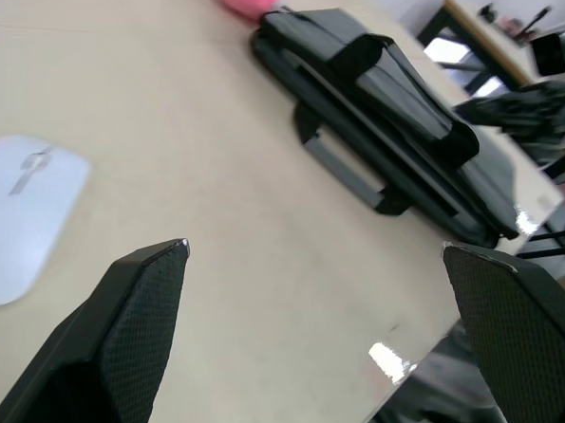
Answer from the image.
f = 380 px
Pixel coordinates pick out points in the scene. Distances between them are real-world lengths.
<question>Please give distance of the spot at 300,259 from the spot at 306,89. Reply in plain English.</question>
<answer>As the crow flies, the spot at 300,259 to the spot at 306,89 is 20.8 centimeters.</answer>
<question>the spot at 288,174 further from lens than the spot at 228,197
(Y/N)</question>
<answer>Y</answer>
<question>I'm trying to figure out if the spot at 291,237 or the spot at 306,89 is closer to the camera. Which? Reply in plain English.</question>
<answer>Comparing the spot at 291,237 with the spot at 306,89, the nearer to the camera is the spot at 291,237.</answer>
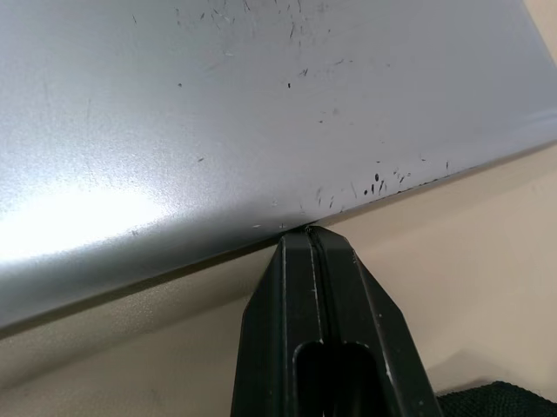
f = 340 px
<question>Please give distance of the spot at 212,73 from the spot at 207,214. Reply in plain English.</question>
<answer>As the crow flies, the spot at 212,73 to the spot at 207,214 is 3.7 centimeters.</answer>
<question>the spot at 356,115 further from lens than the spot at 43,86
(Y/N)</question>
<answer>Y</answer>
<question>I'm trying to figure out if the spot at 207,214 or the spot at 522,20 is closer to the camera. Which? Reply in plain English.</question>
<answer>Comparing the spot at 207,214 with the spot at 522,20, the nearer to the camera is the spot at 207,214.</answer>
